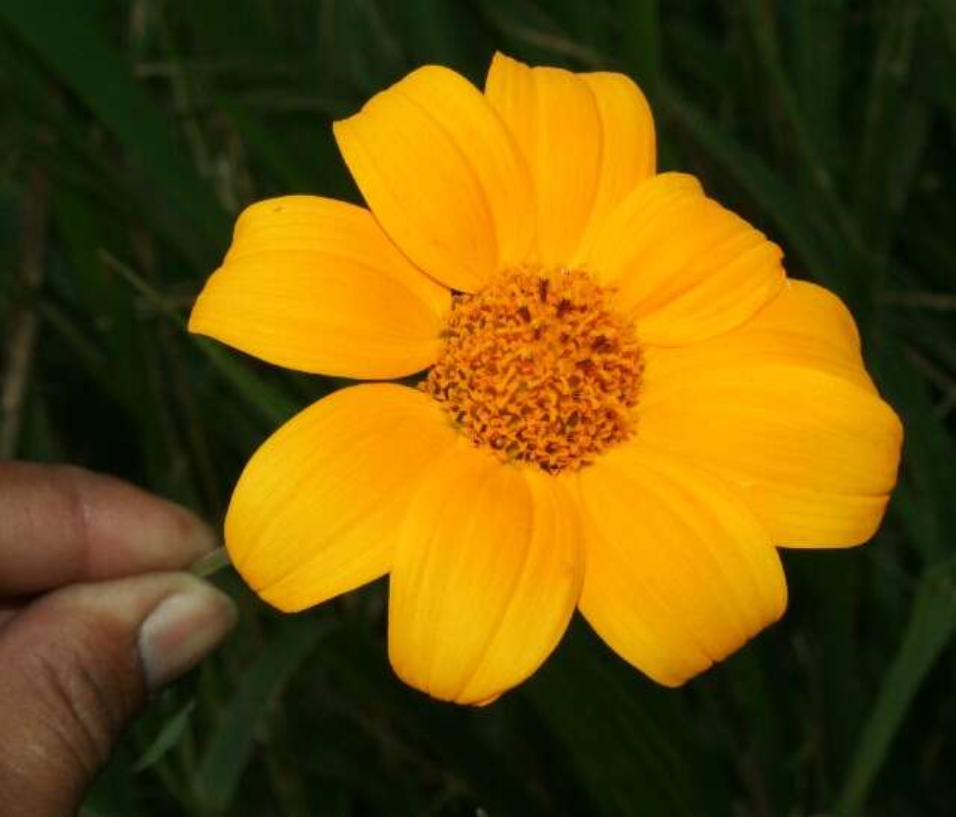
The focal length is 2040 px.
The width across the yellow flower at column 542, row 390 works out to seven centimetres.
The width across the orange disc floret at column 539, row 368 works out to two centimetres.
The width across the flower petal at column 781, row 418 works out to two centimetres.
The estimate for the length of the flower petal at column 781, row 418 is three centimetres.
